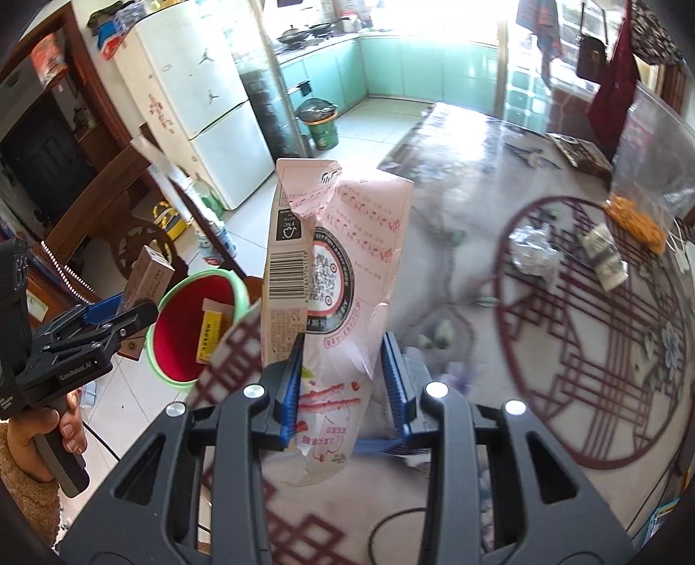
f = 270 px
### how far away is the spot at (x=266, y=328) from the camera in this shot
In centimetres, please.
13.0 cm

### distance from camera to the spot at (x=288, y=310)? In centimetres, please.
12.6 cm

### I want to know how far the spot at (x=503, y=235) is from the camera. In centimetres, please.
31.8 cm

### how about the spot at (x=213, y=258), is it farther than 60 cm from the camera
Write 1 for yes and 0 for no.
1

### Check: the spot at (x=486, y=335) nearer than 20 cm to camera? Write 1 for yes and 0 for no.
0

